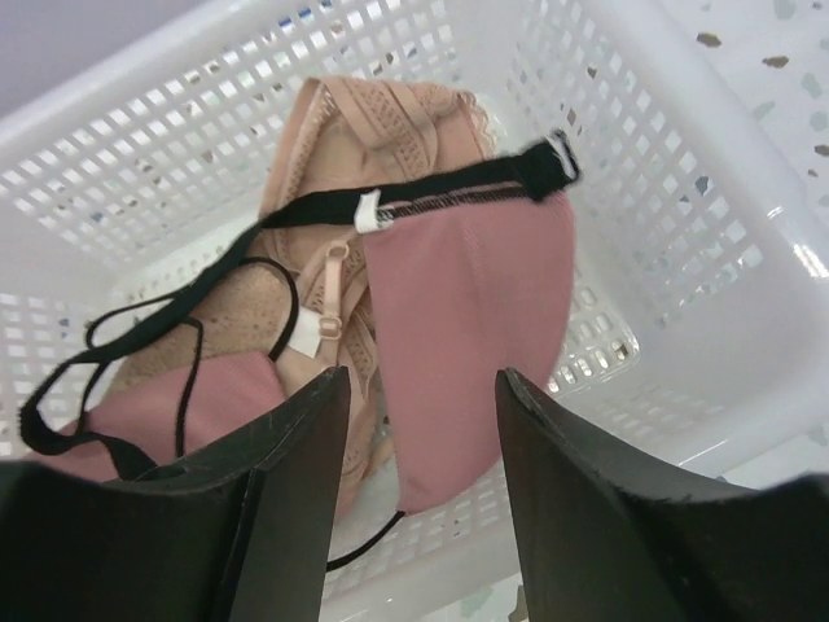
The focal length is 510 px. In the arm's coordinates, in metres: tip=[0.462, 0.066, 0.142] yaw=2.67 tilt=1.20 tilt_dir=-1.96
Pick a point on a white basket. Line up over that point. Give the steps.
White basket: pixel (134, 169)
Going straight down, the gripper lands at: (460, 413)
Offset right in the picture ≈ -0.176 m
Offset up in the picture ≈ 0.136 m
Picture right, in the arm's axes = (cos(yaw), sin(yaw)) = (cos(2.67), sin(2.67)) = (-0.891, 0.454)
Picture up, in the arm's axes = (-sin(yaw), cos(yaw)) = (-0.454, -0.891)
Move = offset right · picture right + offset up · picture up = -0.176 · (-0.891, 0.454) + 0.136 · (-0.454, -0.891) = (0.095, -0.201) m
Goal = tip + move = (0.462, 0.066) + (0.095, -0.201) = (0.557, -0.135) m
Length of the move = √(0.095² + (-0.201)²) = 0.222 m
Lined up already (within 0.02 m)? 0.222 ≥ 0.02, so no
